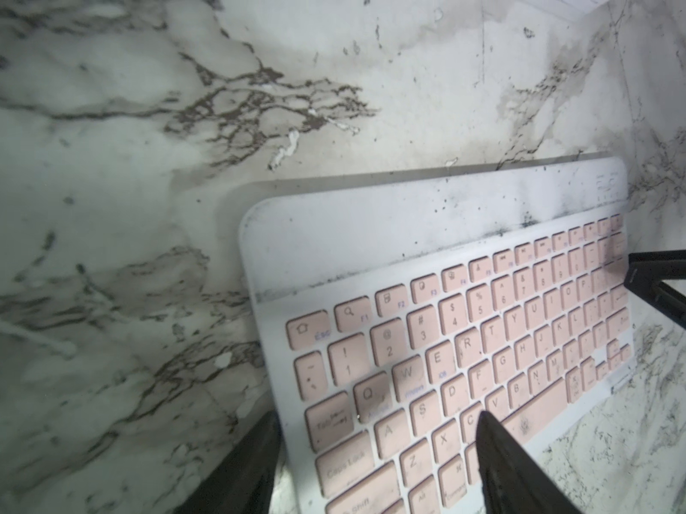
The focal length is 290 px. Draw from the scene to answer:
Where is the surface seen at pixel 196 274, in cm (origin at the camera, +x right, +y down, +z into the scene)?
(-4.1, 0.5, 8.5)

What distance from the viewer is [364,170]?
104 millimetres

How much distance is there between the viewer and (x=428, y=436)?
0.111m

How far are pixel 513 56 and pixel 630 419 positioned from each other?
260 millimetres

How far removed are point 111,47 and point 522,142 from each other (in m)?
0.160

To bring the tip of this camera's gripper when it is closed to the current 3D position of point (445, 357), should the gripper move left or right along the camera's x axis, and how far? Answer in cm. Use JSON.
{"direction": "right", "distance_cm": 3.3}

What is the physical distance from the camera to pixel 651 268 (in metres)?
0.151

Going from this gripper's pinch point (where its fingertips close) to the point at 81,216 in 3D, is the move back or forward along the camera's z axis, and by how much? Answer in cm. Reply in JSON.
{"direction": "back", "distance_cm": 1.9}

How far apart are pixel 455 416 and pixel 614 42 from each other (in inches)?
9.37

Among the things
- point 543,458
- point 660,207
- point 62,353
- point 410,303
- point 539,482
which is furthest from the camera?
point 660,207

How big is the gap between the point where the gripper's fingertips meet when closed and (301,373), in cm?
2.8

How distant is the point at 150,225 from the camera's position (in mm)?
81

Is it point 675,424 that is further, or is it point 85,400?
point 675,424

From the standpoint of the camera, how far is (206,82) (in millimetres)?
84

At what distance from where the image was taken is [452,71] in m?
0.118

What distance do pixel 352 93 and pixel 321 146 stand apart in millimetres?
22

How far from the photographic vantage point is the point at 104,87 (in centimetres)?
7.6

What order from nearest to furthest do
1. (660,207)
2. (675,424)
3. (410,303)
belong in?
1. (410,303)
2. (660,207)
3. (675,424)

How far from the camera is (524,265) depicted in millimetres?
131

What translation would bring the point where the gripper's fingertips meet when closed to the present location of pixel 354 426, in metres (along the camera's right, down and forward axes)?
(-0.005, 0.004, 0.005)

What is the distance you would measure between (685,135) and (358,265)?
1.095 ft

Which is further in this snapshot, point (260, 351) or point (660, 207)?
point (660, 207)

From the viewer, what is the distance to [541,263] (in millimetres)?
136

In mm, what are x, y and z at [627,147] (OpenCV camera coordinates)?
(197, -72, 181)

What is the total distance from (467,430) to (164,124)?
0.149 meters

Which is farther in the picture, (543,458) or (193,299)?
(543,458)

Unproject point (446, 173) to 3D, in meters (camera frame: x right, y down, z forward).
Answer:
(0.044, -0.033, 0.119)
